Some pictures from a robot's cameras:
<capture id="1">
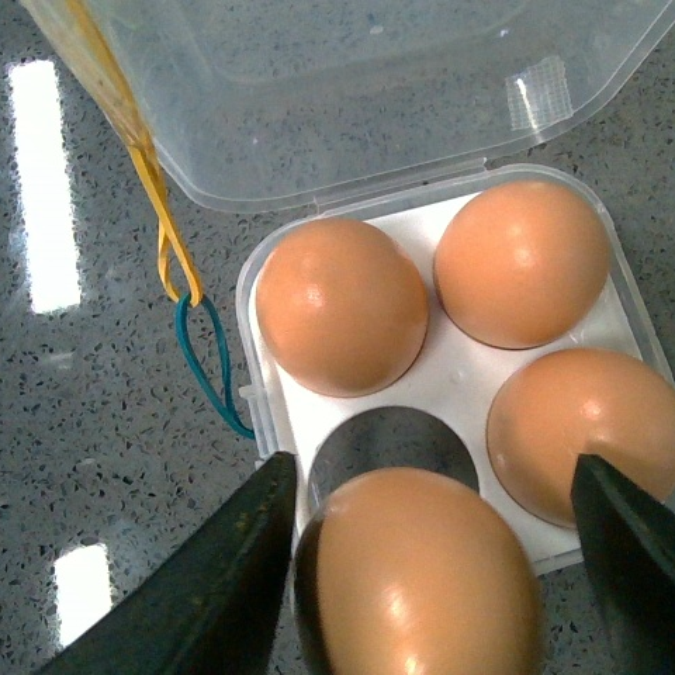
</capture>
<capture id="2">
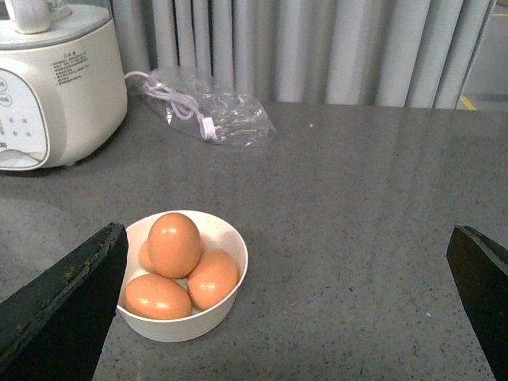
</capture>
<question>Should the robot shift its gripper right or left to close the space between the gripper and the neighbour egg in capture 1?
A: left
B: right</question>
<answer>B</answer>
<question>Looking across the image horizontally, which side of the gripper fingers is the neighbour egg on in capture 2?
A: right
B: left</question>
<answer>B</answer>
